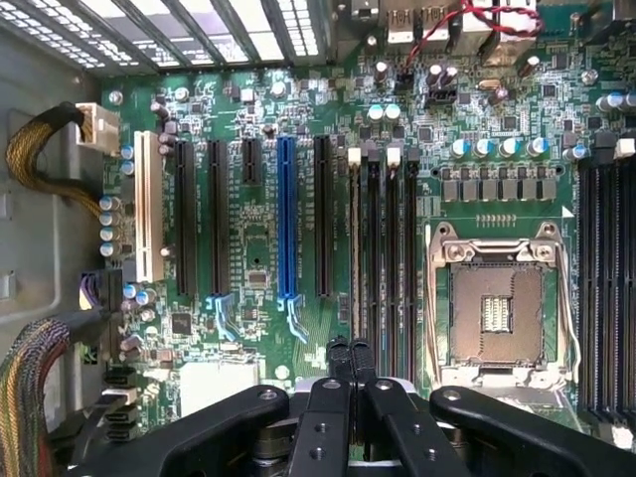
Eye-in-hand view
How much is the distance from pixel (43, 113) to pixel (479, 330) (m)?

0.242m

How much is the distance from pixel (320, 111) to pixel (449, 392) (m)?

0.169m

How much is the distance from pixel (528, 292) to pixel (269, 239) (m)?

0.147m

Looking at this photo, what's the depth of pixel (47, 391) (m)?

0.208m

